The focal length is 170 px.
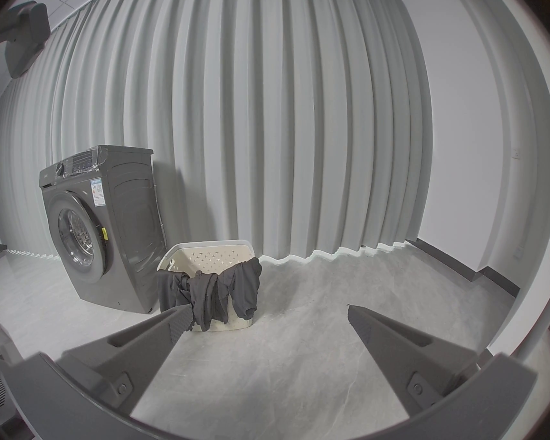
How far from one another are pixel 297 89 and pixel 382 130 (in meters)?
0.706

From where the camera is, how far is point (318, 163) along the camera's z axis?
1.100 m

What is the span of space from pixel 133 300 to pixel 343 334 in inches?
40.59

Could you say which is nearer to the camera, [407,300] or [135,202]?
[135,202]

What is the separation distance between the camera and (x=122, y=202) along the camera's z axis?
0.568m

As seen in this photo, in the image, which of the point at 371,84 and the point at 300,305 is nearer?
the point at 300,305

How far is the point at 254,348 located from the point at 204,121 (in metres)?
1.300

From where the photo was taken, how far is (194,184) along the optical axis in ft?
3.349

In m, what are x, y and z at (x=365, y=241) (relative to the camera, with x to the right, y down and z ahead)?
(0.794, 0.182, 1.365)

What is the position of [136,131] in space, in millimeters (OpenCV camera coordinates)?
(-926, -610, 836)

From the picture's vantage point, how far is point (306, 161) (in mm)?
1075

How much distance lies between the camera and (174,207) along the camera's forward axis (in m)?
1.055

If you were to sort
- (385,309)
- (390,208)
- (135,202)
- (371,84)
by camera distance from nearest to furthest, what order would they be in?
(135,202), (385,309), (371,84), (390,208)

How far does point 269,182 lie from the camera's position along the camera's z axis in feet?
3.654

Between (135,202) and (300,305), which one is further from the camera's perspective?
(300,305)

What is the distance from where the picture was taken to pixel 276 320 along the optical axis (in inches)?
28.97

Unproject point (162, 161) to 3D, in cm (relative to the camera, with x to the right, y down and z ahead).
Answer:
(-73.3, -39.1, 92.7)

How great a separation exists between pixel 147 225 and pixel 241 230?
0.617 meters

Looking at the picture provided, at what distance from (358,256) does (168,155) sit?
5.370 feet

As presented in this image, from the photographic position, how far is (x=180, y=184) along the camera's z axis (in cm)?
100.9

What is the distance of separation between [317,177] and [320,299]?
78.2cm

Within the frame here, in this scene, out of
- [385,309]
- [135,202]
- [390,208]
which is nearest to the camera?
[135,202]

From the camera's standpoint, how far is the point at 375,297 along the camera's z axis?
854mm
